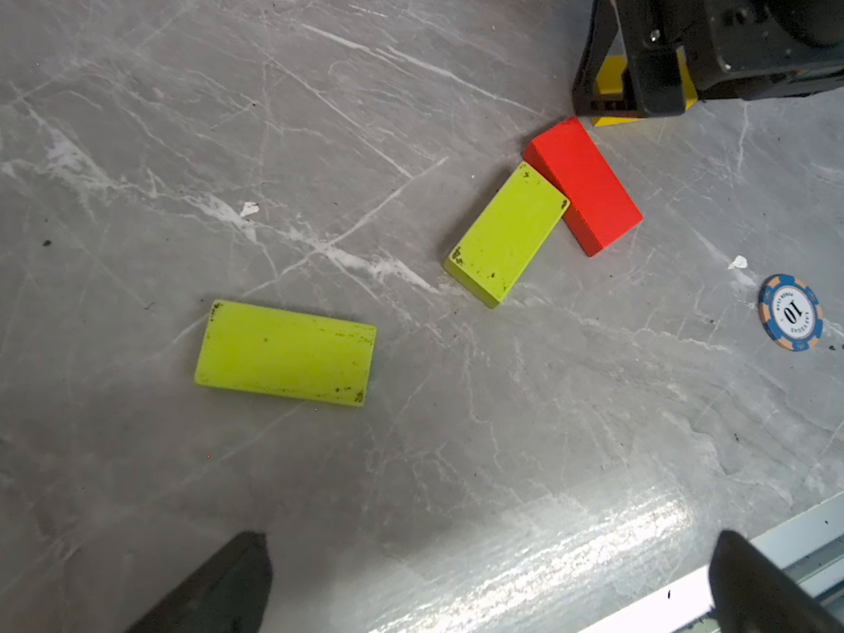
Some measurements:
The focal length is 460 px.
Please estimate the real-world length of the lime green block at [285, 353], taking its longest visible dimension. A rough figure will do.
6 centimeters.
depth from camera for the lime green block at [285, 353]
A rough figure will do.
17 centimeters.
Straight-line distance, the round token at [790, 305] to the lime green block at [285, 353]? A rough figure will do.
26 centimeters.
